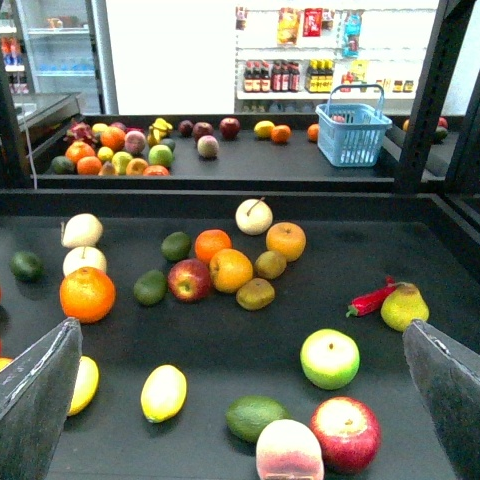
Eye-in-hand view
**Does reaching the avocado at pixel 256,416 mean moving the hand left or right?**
right

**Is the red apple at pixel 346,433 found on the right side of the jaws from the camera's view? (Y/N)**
Y

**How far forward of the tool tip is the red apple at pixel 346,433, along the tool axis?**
roughly 21.0 cm

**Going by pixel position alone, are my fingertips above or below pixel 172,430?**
above

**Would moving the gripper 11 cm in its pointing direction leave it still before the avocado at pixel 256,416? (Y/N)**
Y

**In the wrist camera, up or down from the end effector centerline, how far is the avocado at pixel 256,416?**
down: 36.7 cm

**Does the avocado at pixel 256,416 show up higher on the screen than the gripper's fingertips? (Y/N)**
N

